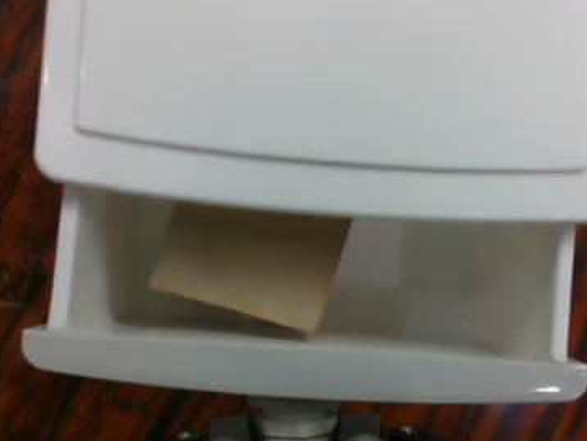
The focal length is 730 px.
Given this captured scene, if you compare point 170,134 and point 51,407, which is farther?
point 51,407

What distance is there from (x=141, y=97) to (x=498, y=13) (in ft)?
0.300

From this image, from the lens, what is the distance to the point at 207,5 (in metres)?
0.181

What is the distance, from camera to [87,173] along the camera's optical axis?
7.13 inches

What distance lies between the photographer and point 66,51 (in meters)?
0.181

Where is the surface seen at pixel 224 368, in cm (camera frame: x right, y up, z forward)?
(-1.7, -3.6, 17.8)

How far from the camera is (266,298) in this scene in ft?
0.695

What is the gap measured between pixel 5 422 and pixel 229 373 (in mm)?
263

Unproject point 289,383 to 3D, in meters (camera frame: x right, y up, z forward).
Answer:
(-0.001, -0.039, 0.178)

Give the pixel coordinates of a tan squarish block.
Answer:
(250, 267)

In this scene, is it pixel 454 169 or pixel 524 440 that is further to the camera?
pixel 524 440

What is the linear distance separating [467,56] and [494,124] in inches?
0.73

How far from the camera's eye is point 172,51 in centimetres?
18.1

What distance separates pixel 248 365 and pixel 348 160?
5.6 cm

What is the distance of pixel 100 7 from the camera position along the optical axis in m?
0.181

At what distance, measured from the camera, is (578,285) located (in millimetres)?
404

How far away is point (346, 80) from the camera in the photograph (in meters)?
0.182
